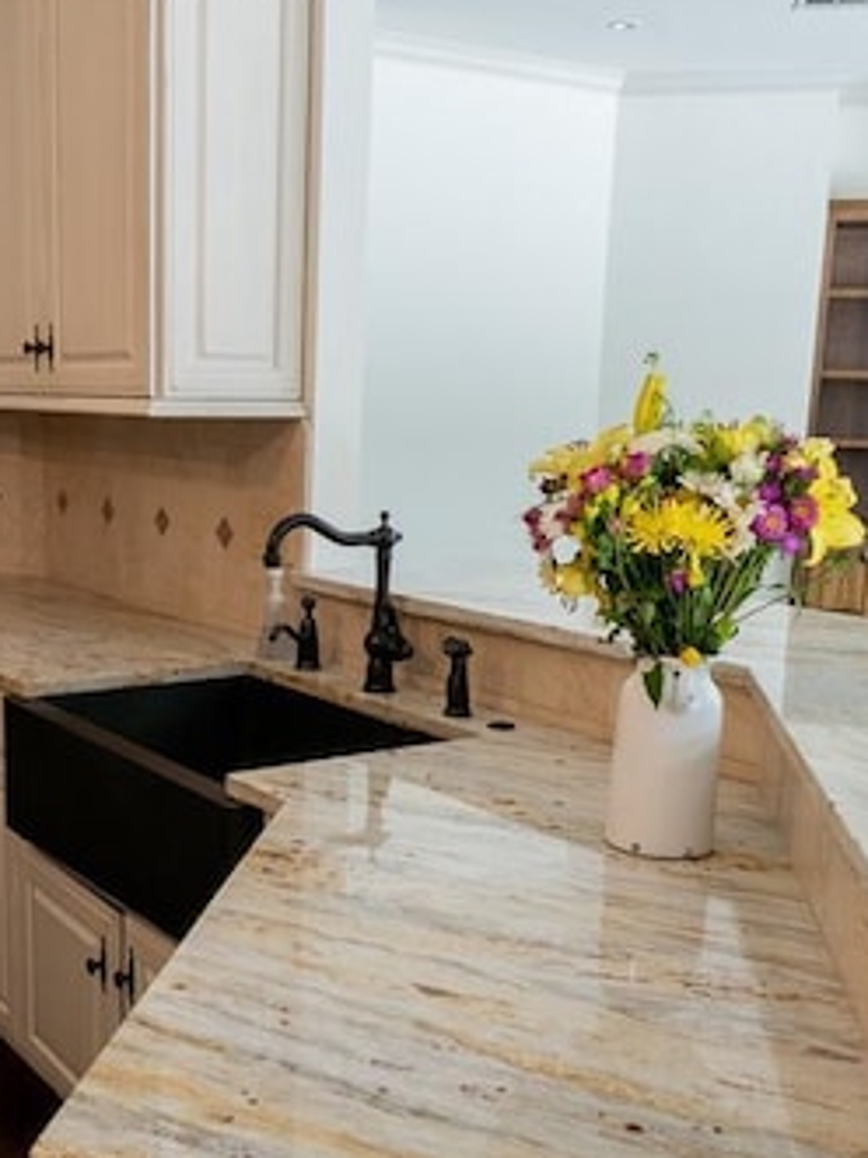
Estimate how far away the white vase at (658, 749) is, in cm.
163.3
